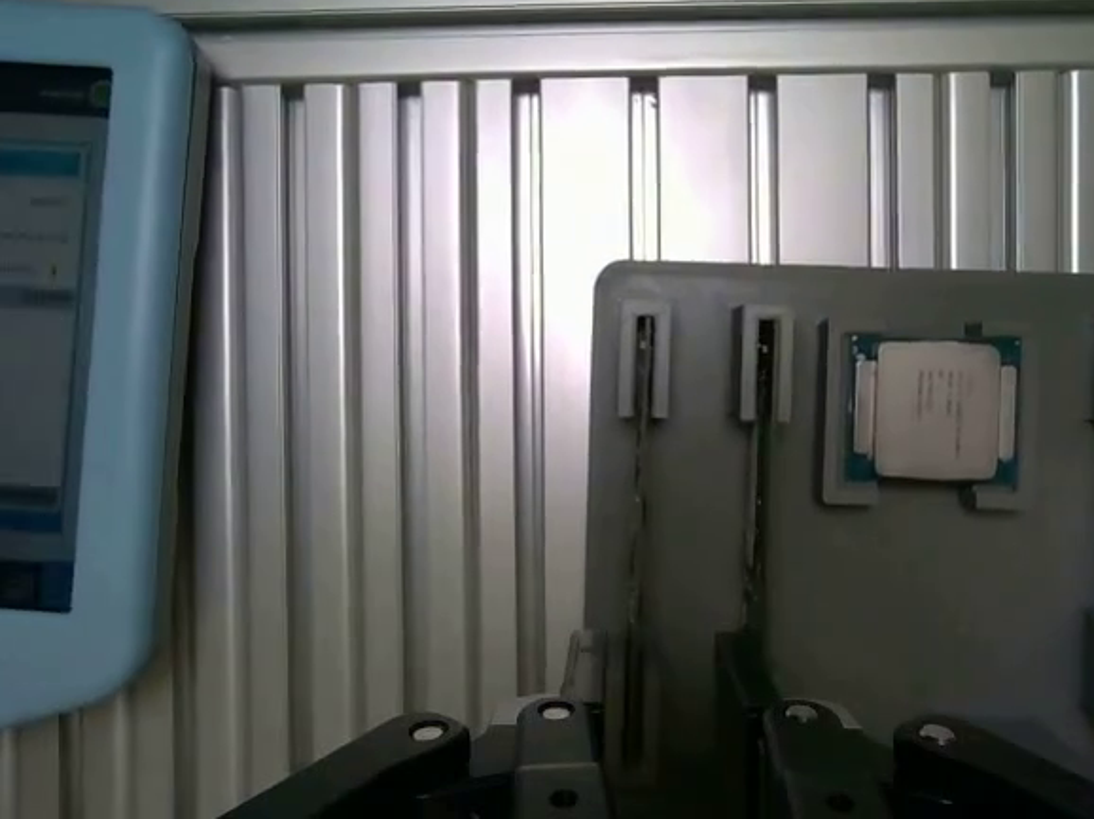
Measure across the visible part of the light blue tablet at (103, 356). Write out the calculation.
Physical span: about 20.5 cm
Endpoints: (103, 8), (103, 695)
Span in the image = 695 - 8 = 687 px
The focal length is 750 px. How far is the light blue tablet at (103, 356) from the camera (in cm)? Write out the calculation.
Depth = focal length * physical span / span in the image = 750 * 20.5 / 687 = 22.4 cm
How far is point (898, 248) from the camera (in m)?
0.247
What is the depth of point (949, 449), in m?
0.227
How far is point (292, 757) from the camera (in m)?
0.253
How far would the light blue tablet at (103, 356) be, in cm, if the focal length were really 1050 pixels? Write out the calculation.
Depth = focal length * physical span / span in the image = 1050 * 20.5 / 687 = 31.3 cm
